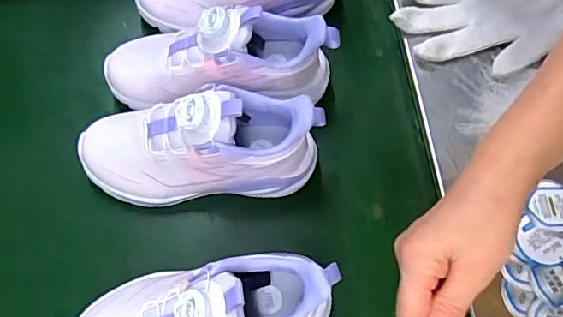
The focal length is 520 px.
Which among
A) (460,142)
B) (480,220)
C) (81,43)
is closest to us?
(480,220)

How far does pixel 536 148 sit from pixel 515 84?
0.593 ft

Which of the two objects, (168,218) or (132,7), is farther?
(132,7)

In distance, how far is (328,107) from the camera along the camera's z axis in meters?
0.526

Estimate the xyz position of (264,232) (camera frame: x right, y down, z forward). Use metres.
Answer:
(-0.015, 0.066, 0.464)

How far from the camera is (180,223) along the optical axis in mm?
470

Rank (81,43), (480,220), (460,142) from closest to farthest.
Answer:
(480,220) < (460,142) < (81,43)

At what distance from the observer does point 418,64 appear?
51.3 cm

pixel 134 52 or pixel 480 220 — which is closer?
pixel 480 220

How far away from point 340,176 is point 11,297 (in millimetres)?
302

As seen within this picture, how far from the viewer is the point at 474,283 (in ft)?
1.011

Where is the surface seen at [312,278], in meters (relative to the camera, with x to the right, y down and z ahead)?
(0.022, 0.084, 0.362)

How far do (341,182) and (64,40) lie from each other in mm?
327

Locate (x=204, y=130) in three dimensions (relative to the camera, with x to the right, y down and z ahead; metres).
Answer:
(-0.060, -0.021, 0.398)

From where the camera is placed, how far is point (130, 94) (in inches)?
19.18

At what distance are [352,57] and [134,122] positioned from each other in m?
0.237

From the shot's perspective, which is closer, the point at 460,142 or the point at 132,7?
the point at 460,142

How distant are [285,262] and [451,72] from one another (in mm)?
260

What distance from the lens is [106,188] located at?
0.459 metres

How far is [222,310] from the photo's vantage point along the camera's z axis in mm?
345

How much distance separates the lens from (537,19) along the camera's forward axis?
511mm

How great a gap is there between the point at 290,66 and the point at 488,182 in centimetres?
20.0

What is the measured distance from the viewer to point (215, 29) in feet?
1.390
